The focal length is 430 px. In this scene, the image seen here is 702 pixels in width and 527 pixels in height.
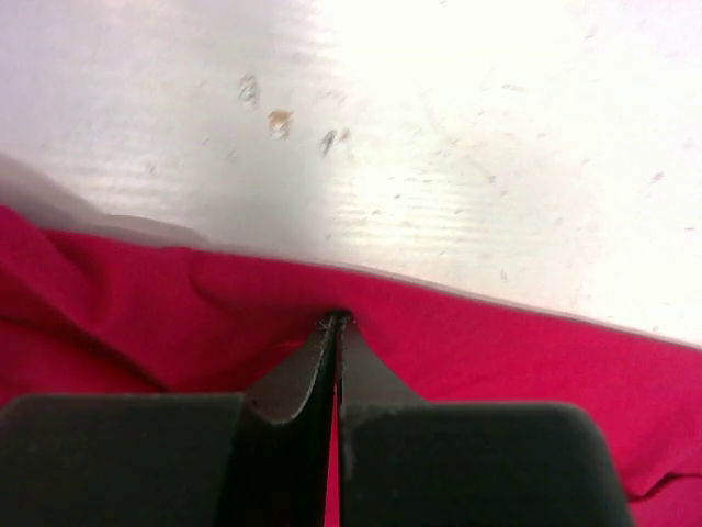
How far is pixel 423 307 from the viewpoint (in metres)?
0.15

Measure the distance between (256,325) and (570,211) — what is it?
0.12 metres

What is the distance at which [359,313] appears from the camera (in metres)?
0.14

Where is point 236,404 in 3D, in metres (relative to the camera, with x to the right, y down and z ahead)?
(-0.010, 0.011, 0.034)

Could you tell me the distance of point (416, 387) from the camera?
0.554 feet

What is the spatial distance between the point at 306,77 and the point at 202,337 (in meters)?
0.09

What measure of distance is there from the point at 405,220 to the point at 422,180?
0.045 ft

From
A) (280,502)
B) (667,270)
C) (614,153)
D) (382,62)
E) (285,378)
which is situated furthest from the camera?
(667,270)

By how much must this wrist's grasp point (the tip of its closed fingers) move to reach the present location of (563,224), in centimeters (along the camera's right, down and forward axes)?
(8.1, -3.9, 0.3)

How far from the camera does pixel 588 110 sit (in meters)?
0.13

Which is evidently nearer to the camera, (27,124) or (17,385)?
(27,124)

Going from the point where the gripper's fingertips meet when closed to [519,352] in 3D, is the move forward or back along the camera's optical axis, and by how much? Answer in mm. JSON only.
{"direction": "forward", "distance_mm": 26}

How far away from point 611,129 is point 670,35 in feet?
0.09

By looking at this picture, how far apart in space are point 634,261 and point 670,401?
9.5cm

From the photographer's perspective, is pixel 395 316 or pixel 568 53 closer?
pixel 568 53

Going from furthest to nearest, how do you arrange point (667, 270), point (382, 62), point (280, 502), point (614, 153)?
point (667, 270)
point (614, 153)
point (382, 62)
point (280, 502)

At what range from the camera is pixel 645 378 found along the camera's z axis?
201 millimetres

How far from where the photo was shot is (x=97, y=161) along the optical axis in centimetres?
10.8

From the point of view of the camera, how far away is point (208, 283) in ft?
0.42

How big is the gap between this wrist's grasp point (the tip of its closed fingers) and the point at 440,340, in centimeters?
4.1

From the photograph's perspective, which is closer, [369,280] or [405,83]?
[405,83]

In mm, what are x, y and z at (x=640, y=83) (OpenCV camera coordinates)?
(86, -56, 129)

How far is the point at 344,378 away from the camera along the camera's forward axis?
8.9cm

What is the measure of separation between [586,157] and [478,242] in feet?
0.14

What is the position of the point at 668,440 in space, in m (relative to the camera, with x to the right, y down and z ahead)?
(0.166, 0.093, 0.226)

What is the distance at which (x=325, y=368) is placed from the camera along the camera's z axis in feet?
0.32

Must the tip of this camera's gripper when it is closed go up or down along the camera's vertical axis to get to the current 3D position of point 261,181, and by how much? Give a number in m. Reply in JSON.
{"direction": "up", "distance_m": 0.048}
